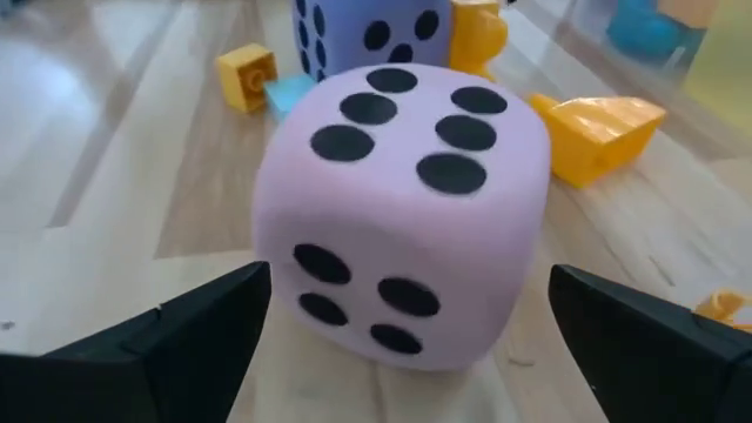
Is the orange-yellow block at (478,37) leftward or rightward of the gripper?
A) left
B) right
B
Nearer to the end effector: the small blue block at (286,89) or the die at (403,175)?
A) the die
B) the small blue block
A
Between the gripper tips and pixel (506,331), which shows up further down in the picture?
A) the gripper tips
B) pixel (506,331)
B
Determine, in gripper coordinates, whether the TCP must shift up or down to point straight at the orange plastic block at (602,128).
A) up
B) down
A
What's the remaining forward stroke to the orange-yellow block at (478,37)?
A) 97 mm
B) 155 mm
B
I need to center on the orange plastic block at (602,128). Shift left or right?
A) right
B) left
A
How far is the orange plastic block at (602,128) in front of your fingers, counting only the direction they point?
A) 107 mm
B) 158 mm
A
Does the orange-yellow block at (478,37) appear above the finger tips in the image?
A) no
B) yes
B
